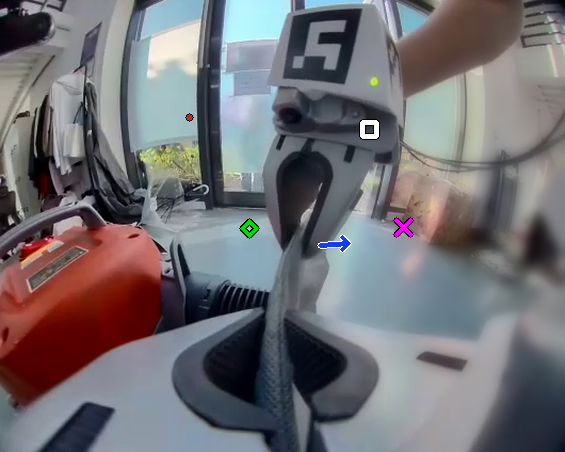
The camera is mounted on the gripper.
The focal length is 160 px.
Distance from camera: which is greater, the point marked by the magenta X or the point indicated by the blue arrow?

the point marked by the magenta X

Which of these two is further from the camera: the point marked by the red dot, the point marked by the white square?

the point marked by the red dot

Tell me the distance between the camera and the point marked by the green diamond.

1.042 m

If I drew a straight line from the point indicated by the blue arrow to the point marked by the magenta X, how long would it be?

0.725 m

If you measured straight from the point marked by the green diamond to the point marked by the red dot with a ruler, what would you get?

1.045 m

